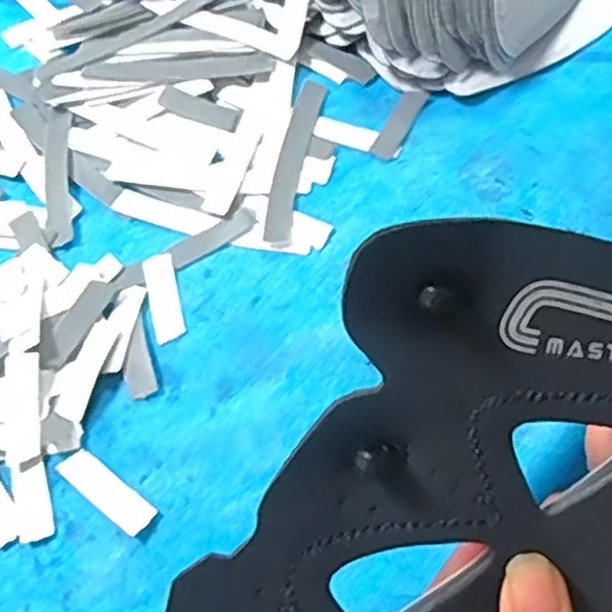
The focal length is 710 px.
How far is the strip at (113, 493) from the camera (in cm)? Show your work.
Edge pixels: (67, 457), (148, 528)
Real span ≈ 4.4 cm
Span in pixels = √((148 − 67)² + (528 − 457)²) = 108 px
Depth = focal length × real span ÷ span in pixels = 710 × 4.4 ÷ 108 = 28.9 cm
